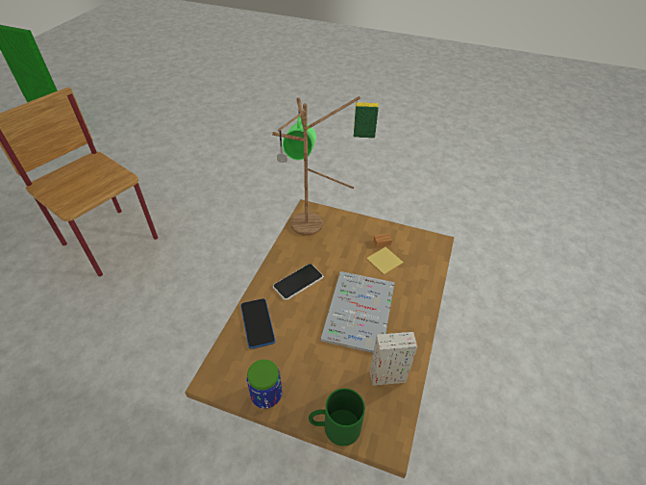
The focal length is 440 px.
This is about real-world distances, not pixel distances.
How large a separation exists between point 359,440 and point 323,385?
0.502 ft

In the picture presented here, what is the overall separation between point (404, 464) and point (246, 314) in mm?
545

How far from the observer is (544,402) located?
2020 millimetres

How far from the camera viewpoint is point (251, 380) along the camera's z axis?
970mm

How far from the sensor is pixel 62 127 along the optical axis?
2.329 meters

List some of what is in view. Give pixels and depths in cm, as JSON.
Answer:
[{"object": "box", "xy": [392, 358], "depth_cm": 99.0}, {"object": "phone", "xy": [258, 323], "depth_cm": 118.9}, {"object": "book", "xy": [358, 312], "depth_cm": 121.7}, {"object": "tile", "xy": [385, 260], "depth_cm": 136.4}]

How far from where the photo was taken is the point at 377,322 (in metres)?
1.194

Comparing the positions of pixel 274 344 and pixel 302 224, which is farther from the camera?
pixel 302 224

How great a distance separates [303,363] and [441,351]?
50.33 inches

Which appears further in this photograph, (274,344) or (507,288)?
(507,288)

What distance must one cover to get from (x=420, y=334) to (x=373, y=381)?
205mm

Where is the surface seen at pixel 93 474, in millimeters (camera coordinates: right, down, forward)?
(-931, 944, 1781)

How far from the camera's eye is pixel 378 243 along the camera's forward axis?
1.394 metres

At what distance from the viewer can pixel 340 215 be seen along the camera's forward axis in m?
1.508

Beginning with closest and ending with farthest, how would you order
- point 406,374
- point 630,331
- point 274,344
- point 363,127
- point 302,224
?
point 406,374
point 274,344
point 363,127
point 302,224
point 630,331

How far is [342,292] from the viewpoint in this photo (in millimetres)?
1265

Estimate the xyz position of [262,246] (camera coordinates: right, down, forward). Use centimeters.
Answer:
(-36.6, 2.8, 267.5)

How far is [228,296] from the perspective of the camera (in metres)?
2.410
